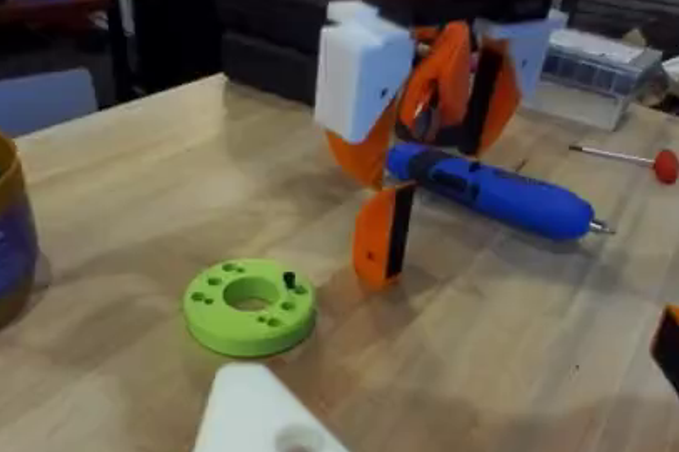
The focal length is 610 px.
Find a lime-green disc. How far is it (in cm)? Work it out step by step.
Location: (251, 297)
Edges: (184, 307), (314, 307)
Size in pixels = 314 − 184 = 130 px
True size ≈ 8.5 cm
Distance = focal length × true size ÷ size in pixels = 610 × 8.5 ÷ 130 = 39.9 cm
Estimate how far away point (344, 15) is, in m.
0.316
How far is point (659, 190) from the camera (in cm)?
67.0
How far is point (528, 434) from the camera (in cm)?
37.2
